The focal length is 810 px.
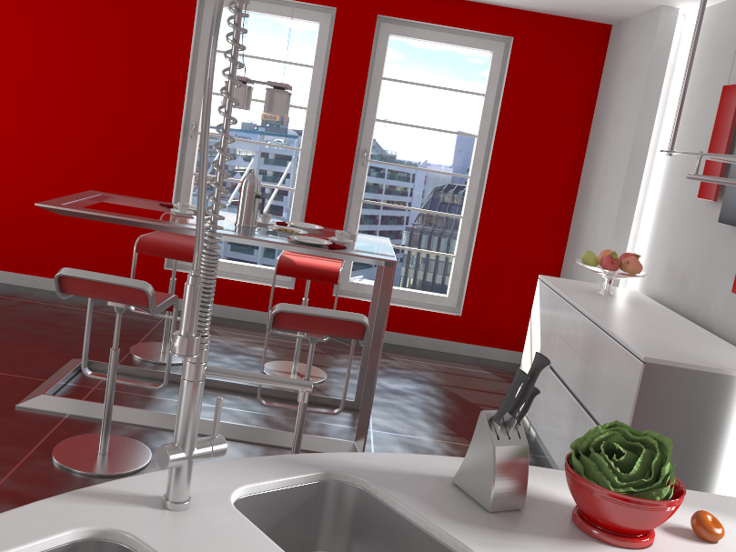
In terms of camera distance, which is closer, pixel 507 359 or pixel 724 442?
pixel 724 442

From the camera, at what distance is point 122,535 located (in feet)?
4.25

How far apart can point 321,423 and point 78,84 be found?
3256mm

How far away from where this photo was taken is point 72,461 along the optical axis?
3.39 metres

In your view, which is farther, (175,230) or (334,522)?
(175,230)

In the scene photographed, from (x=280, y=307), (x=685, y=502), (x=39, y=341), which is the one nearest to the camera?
(x=685, y=502)

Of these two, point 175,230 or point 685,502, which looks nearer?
point 685,502

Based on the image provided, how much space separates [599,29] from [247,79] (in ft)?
10.2

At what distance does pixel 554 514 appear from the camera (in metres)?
1.64

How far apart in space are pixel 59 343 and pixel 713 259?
3.78 metres

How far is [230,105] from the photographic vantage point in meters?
1.28

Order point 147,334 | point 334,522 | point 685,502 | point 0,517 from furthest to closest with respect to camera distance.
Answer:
1. point 147,334
2. point 685,502
3. point 334,522
4. point 0,517

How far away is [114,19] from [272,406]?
353cm

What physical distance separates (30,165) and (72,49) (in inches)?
35.8

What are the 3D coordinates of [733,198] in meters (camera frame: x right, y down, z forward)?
(1.78, -0.38, 3.97)

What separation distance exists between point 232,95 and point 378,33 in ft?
16.2

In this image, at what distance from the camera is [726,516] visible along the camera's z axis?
1.78 metres

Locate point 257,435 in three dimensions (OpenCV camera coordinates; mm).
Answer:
(-546, 782, 3965)

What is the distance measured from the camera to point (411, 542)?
1541mm

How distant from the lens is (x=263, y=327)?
6.07 m

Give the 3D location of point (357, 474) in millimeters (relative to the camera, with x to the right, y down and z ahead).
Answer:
(-23, 407, 1664)

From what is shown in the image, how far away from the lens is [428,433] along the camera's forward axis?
447 centimetres

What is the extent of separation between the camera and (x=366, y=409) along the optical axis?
12.9 feet
